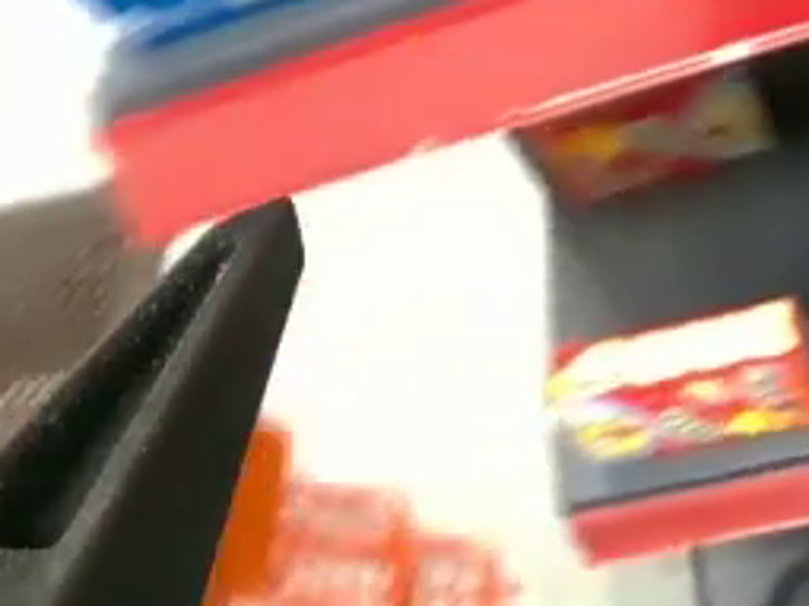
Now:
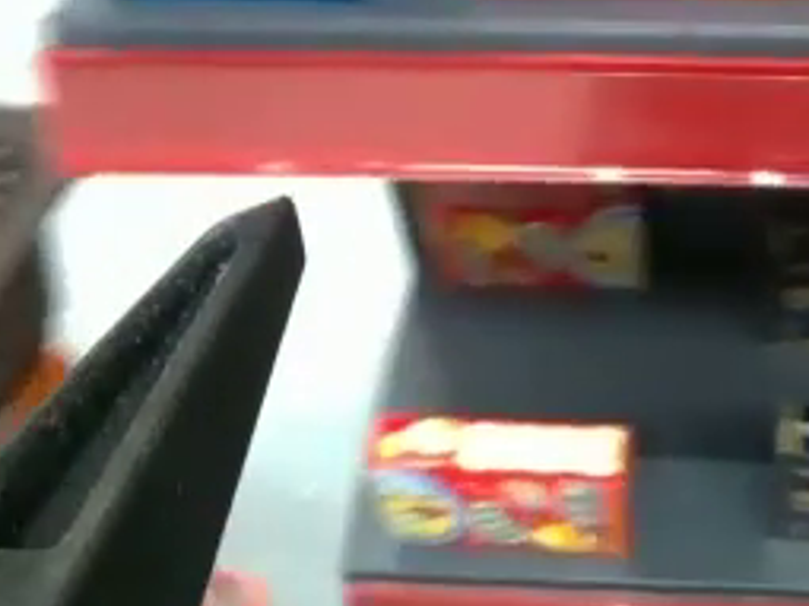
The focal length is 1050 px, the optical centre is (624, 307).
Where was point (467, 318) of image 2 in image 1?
[609, 231]
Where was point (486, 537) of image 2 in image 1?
[684, 441]
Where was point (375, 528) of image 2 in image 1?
[578, 460]
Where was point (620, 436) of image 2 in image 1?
[784, 309]
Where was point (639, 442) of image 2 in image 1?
[806, 310]
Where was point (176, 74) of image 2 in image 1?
[217, 111]
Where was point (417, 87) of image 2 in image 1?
[442, 46]
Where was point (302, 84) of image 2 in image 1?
[334, 81]
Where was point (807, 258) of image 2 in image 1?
out of view
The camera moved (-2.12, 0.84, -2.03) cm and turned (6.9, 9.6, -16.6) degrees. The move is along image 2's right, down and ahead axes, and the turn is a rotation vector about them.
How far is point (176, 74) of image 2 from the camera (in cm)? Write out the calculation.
Same point in image 1: (217, 111)
Lens distortion: small
With the camera's turn undone = (217, 111) rotated by (-6.9, -9.6, 16.6) degrees = (75, 88)
Disparity in x = 75 - 176 = -101 px
Pixels from centre = 75 - 624 = -549 px
Depth = (focal length * move right - pixels from centre * move ahead) / disparity = (1050 * (-2.12) - (-549) * (-2.03)) / (-101) = (-2226 - 1114.47) / (-101) = -3340.47 / (-101) = 33.1 cm
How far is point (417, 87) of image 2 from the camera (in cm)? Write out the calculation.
Same point in image 1: (442, 46)
Lens distortion: small
With the camera's turn undone = (442, 46) rotated by (-6.9, -9.6, 16.6) degrees = (330, 102)
Disparity in x = 330 - 417 = -87 px
Pixels from centre = 330 - 624 = -294 px
Depth = (focal length * move right - pixels from centre * move ahead) / disparity = (1050 * (-2.12) - (-294) * (-2.03)) / (-87) = (-2226 - 596.82) / (-87) = -2822.82 / (-87) = 32.4 cm
